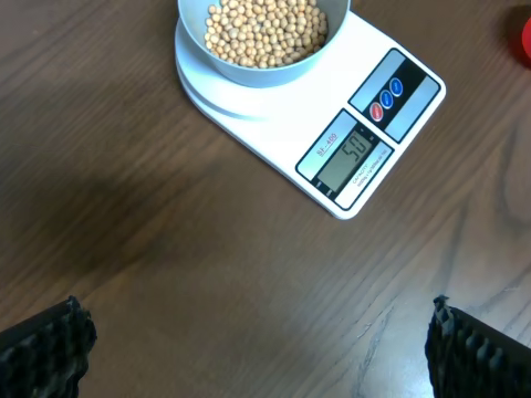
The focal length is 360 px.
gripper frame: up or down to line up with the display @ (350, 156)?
Down.
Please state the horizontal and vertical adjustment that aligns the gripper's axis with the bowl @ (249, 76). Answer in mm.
Left by 9 millimetres and up by 39 millimetres.
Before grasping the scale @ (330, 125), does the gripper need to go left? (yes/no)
No.
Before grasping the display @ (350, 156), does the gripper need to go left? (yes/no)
No.
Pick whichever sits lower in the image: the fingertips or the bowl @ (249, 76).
The fingertips.
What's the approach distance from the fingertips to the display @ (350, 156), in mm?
207 millimetres.
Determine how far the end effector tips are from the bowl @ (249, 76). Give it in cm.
19.8 centimetres.
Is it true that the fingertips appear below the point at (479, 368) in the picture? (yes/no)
No.
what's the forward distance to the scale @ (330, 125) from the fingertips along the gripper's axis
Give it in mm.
220 millimetres.
